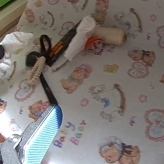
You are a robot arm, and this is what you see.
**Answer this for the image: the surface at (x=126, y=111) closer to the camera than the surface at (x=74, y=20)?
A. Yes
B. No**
A. Yes

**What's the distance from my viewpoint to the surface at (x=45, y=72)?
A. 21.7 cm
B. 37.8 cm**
A. 21.7 cm

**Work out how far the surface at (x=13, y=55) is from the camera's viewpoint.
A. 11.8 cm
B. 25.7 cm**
B. 25.7 cm

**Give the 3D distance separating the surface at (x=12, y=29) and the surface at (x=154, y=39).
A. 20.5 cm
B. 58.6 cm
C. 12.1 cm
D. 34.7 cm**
D. 34.7 cm

